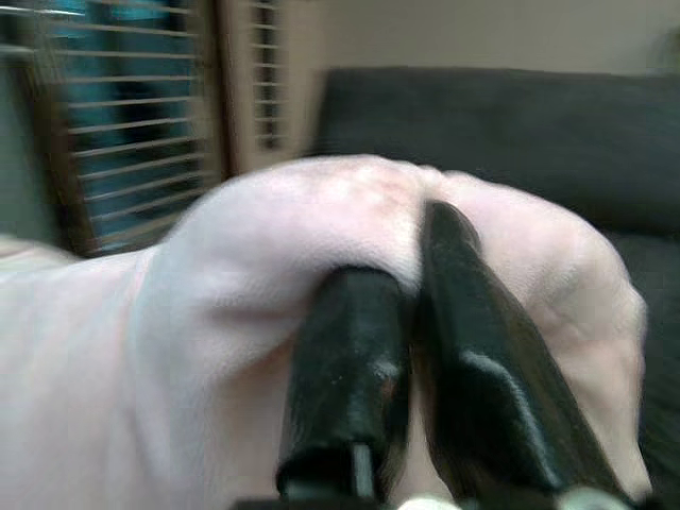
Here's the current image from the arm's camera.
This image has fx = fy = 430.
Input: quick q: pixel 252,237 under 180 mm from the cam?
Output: Yep.
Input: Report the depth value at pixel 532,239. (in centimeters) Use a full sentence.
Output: The camera sees pixel 532,239 at a depth of 9.2 cm.
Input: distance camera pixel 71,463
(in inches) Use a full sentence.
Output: In this image, the depth of pixel 71,463 is roughly 4.2 in.
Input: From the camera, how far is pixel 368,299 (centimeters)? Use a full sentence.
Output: From the lens, pixel 368,299 is about 6.1 cm away.
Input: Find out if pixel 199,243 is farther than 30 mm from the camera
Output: Yep.
